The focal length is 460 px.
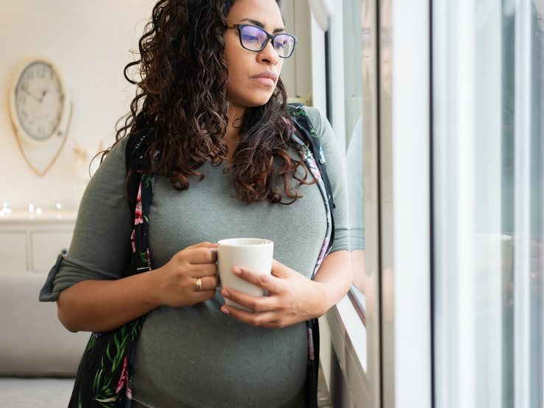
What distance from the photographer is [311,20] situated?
212cm

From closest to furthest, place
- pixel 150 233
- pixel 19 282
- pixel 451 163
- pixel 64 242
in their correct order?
pixel 451 163, pixel 150 233, pixel 19 282, pixel 64 242

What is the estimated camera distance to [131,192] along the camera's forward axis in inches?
34.8

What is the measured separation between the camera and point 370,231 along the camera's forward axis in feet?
2.08

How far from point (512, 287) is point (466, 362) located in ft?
0.45

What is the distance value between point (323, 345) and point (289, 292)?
798mm

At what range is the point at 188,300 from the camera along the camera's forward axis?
75 cm

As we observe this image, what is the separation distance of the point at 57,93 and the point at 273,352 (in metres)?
3.27

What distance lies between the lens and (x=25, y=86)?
11.6ft

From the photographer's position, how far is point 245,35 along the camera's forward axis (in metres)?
0.90

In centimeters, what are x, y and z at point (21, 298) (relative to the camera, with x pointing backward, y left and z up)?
(-179, 92, -35)

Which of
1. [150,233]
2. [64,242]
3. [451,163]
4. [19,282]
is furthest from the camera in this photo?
[64,242]

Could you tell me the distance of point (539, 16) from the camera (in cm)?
36

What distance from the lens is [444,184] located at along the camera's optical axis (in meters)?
0.54

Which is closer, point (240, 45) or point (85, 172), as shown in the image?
point (240, 45)

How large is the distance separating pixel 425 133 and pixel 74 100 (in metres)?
3.49

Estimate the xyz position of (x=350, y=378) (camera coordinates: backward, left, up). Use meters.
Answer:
(-0.84, -0.14, -0.32)

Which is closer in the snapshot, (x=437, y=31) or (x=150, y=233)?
(x=437, y=31)

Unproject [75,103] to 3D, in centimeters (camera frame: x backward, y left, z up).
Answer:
(-355, 145, 75)

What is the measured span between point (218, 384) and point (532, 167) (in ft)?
2.16

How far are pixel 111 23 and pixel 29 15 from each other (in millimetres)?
586

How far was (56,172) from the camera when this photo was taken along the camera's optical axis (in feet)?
11.7

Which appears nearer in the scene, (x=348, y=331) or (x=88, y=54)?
(x=348, y=331)
